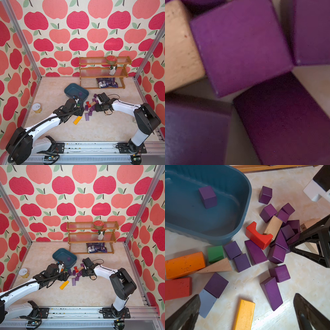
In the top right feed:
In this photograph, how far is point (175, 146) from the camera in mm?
81

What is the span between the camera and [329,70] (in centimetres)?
11.3

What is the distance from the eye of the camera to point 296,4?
3.27 inches

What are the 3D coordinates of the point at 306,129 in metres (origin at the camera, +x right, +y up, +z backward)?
(0.020, -0.017, -0.091)

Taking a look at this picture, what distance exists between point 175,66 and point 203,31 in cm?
1.6

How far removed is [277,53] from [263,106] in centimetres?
2.5

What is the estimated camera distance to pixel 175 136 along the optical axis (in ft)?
0.27

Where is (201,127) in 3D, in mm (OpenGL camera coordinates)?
(-18, -16, -82)

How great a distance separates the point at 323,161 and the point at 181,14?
0.07 m

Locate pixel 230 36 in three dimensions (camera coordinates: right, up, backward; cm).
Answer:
(-0.7, 1.5, -8.2)

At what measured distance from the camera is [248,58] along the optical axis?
0.270ft

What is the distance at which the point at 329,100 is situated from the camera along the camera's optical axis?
113mm

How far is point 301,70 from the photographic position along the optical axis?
11.2 cm

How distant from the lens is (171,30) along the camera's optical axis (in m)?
0.08

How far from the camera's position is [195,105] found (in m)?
0.09

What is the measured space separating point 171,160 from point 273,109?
46 mm
